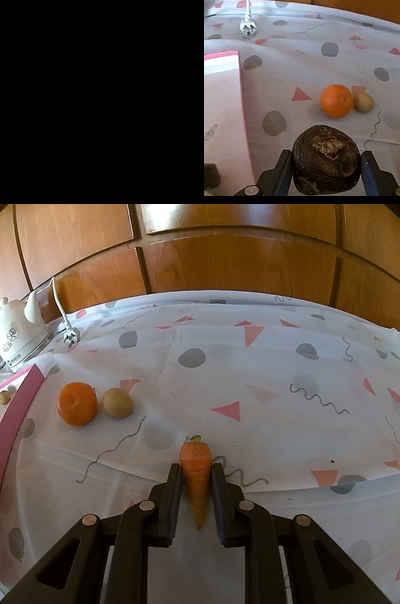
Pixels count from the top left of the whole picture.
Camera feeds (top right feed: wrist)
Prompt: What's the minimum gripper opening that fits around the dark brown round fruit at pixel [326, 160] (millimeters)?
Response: about 40 mm

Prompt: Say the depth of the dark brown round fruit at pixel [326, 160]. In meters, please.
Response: about 0.101 m

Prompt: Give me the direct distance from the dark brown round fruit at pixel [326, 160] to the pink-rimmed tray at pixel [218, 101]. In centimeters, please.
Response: about 17.5 cm

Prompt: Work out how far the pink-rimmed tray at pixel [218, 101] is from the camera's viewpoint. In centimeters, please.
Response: about 20.7 cm

